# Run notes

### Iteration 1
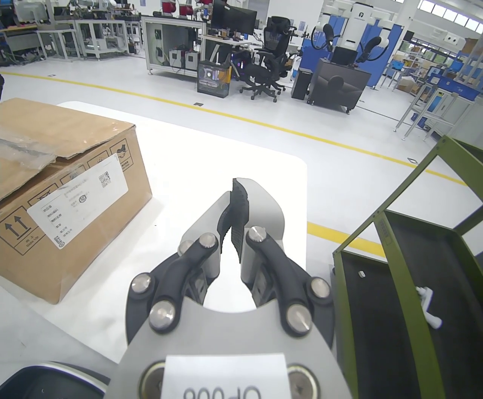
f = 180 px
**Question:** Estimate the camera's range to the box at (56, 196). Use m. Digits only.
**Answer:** 0.20


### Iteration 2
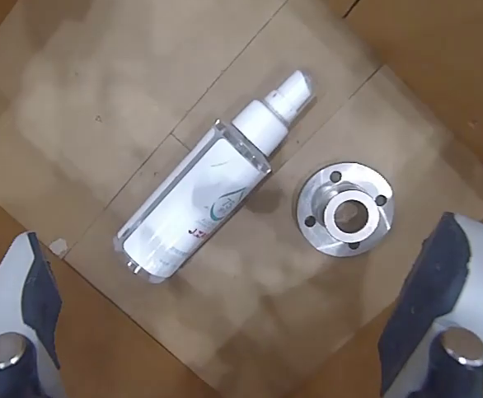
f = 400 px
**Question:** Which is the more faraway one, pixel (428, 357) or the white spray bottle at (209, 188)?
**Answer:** white spray bottle at (209, 188)

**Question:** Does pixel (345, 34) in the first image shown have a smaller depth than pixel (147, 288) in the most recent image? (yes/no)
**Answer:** No.


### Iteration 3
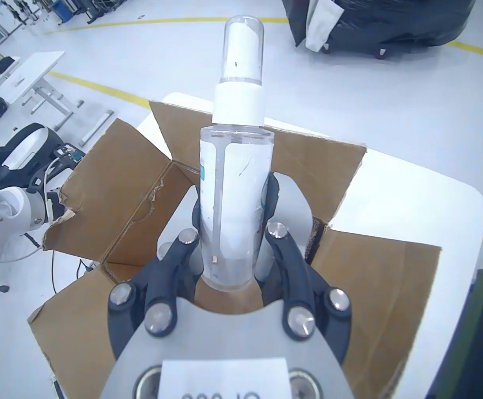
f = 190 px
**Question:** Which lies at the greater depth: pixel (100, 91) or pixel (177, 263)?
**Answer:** pixel (100, 91)

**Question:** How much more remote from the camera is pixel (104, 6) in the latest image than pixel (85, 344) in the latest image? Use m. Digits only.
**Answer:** 2.88

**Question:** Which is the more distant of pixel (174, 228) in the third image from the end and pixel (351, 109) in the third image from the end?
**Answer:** pixel (351, 109) in the third image from the end

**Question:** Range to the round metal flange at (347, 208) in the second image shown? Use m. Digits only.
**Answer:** 0.23

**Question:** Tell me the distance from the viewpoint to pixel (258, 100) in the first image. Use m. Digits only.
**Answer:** 2.98

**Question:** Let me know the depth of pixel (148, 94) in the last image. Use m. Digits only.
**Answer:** 1.80

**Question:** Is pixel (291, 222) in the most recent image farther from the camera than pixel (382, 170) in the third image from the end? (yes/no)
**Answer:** No.

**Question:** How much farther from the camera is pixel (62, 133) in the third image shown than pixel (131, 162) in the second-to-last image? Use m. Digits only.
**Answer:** 1.67

